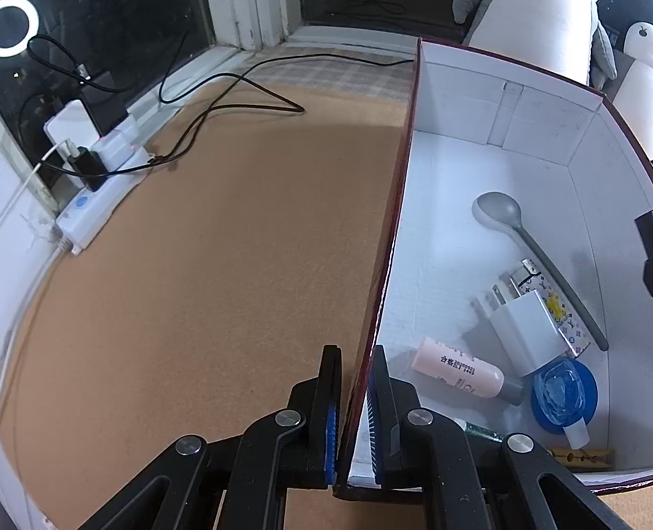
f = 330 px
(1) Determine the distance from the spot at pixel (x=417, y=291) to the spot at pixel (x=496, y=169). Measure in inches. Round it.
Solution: Straight line: 6 inches.
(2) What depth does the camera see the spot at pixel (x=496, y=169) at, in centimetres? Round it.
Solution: 27 centimetres or so.
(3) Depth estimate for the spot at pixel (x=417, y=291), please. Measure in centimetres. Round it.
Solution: The depth is 21 centimetres.
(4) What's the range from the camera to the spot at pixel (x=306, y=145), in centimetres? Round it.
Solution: Somewhere near 30 centimetres.
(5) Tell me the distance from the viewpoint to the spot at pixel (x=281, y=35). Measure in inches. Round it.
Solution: Depth: 18 inches.
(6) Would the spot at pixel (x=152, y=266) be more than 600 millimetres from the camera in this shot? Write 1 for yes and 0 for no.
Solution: 0
